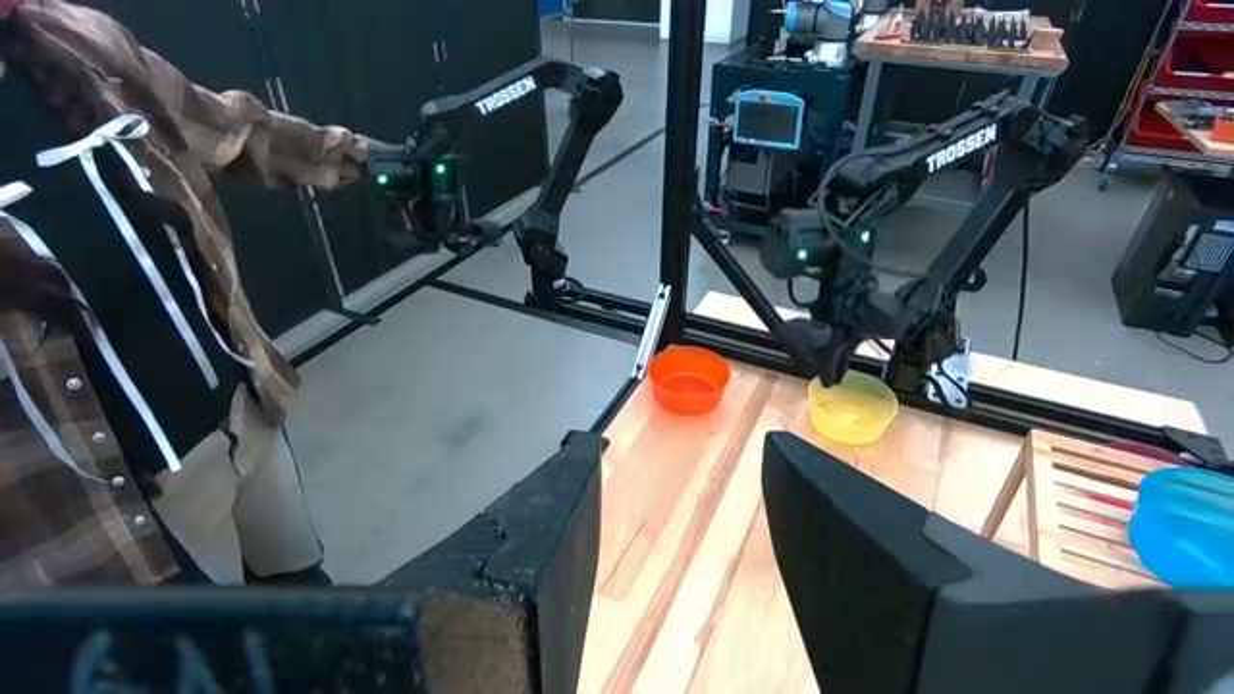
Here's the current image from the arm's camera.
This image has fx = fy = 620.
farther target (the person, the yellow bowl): The yellow bowl
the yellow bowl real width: 0.121 metres
